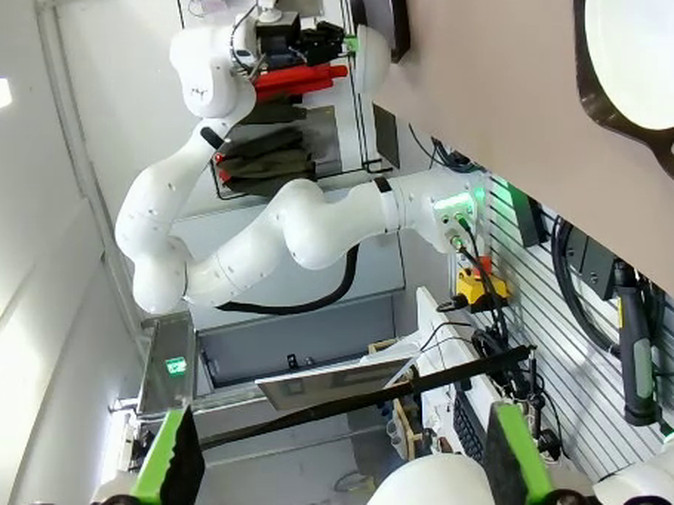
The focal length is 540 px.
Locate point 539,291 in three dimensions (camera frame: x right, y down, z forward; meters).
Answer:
(0.348, 0.064, 0.874)

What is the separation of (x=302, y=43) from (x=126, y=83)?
11.042 ft

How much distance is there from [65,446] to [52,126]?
214.1 centimetres

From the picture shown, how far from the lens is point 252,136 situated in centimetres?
407.7

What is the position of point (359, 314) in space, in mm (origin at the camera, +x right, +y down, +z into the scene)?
(213, 594, 5111)

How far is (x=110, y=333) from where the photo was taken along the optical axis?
3830 mm

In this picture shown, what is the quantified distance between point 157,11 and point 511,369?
11.966 ft

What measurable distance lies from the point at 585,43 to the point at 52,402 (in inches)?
122.03

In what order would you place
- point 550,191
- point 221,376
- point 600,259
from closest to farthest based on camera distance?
point 550,191 → point 600,259 → point 221,376

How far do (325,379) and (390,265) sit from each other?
147.01 inches

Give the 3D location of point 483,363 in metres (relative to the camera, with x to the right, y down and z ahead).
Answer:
(0.218, 0.164, 0.766)

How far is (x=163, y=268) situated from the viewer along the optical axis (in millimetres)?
989

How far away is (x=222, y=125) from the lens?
988 mm

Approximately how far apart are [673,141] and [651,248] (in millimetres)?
104

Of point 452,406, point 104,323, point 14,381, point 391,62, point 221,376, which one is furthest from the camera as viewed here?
point 221,376

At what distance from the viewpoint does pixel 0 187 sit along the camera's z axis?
2.536 meters

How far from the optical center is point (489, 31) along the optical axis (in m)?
0.555

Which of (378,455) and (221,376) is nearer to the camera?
(378,455)

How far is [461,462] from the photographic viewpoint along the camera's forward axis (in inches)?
17.04

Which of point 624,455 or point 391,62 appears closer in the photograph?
point 624,455

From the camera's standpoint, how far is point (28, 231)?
2815mm

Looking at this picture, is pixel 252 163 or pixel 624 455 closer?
pixel 624 455

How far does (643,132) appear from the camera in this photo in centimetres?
32.6
